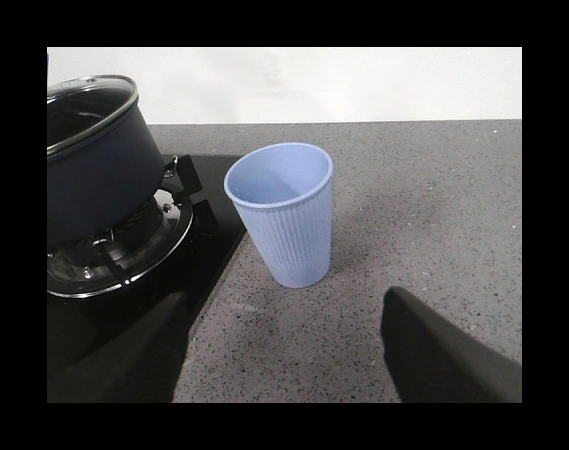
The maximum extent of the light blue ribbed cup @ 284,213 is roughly 11.8 centimetres.
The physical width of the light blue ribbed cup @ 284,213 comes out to 7.1 centimetres.
